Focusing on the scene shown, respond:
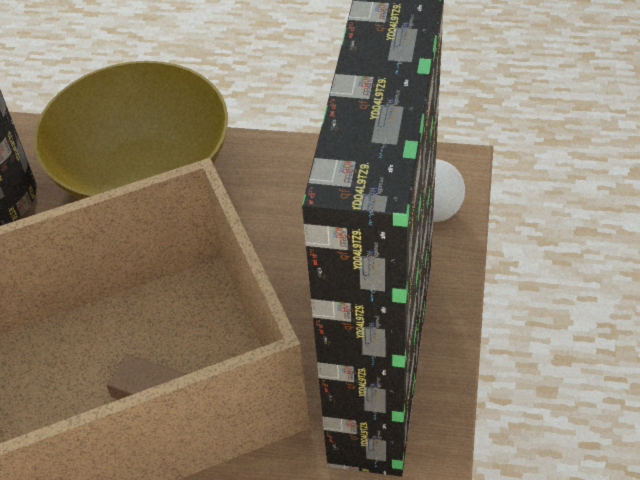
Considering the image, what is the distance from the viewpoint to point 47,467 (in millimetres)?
733

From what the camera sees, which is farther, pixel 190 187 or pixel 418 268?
pixel 190 187

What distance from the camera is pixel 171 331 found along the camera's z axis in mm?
900

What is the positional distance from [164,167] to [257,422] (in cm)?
32.1

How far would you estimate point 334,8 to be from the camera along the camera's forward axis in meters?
2.544

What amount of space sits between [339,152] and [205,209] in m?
0.313

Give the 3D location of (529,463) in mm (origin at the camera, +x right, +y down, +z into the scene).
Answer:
(349, 372, 1761)

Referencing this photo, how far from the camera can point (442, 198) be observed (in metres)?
0.925

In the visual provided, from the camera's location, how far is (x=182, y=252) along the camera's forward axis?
3.028 feet

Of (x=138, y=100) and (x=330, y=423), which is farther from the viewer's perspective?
(x=138, y=100)

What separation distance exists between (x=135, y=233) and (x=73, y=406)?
0.492ft

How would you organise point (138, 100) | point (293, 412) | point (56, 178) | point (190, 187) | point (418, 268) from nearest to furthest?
point (418, 268) → point (293, 412) → point (190, 187) → point (56, 178) → point (138, 100)

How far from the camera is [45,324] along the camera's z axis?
91.1 centimetres

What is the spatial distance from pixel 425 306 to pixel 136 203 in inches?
10.16

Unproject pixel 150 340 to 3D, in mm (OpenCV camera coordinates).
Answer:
(-144, 85, 895)

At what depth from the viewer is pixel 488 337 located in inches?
75.73

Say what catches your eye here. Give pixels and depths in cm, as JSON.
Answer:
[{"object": "bowl", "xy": [129, 126], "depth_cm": 105.3}]

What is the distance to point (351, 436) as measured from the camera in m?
0.770
